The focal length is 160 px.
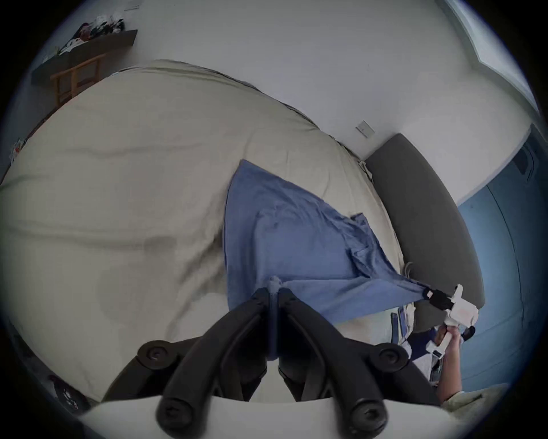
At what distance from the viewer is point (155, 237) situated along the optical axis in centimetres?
23.2

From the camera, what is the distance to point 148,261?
209mm

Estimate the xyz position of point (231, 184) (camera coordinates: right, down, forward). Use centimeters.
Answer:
(-10.2, -8.6, 37.5)

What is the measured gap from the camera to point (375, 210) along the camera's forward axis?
899mm

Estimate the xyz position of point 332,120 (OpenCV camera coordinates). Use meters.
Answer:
(0.476, -0.812, 1.110)

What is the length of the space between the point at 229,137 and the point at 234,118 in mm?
154

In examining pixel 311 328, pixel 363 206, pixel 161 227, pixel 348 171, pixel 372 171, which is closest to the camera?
pixel 311 328

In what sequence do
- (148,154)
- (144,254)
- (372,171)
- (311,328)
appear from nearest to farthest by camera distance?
(311,328), (144,254), (148,154), (372,171)

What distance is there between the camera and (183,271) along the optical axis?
237mm

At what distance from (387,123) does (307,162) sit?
1.110 metres

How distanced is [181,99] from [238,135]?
293mm

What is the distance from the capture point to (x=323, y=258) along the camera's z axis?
0.402m

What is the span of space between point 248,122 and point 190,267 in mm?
585

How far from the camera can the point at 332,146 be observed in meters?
1.047

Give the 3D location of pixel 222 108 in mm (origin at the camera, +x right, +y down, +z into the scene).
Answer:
(-212, -461, 545)

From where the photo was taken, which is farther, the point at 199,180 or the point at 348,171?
the point at 348,171

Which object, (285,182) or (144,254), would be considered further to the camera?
(285,182)

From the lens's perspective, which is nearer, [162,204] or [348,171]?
[162,204]

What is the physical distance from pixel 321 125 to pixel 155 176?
128.9cm

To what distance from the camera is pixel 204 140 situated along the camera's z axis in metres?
0.405

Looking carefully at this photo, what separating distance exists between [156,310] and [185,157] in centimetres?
33.8

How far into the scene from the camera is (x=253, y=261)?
0.281 meters

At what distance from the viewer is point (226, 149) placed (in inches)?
17.11
